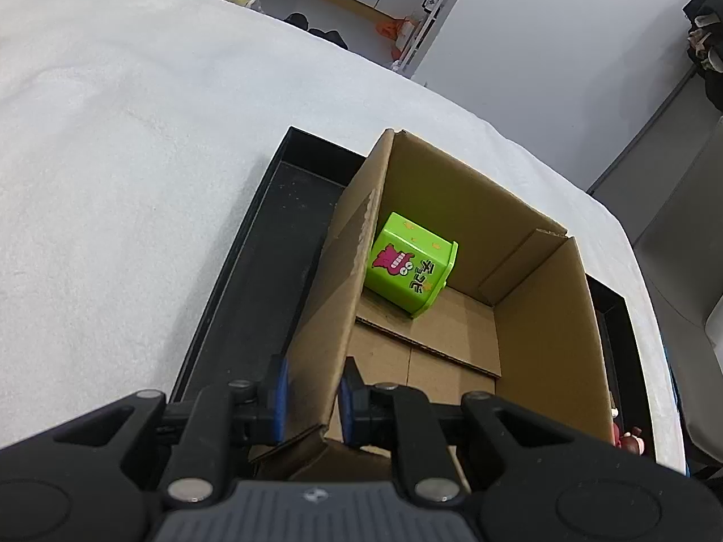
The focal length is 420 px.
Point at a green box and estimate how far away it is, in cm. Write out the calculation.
Pixel: (408, 267)
Opposite edges: (391, 301), (426, 230)
Span in the image = √((426 − 391)² + (301 − 230)²) = 79 px
True span ≈ 4.9 cm
Distance from the camera = focal length × true span ÷ span in the image = 420 × 4.9 ÷ 79 = 26.1 cm
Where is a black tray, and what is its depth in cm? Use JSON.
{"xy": [254, 306], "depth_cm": 25.2}
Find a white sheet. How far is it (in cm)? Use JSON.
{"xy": [100, 137], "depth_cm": 29.9}
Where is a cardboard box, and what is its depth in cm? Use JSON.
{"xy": [512, 328], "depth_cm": 27.0}
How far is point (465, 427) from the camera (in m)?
0.088
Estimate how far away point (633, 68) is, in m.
1.107
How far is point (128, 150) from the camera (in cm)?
30.1
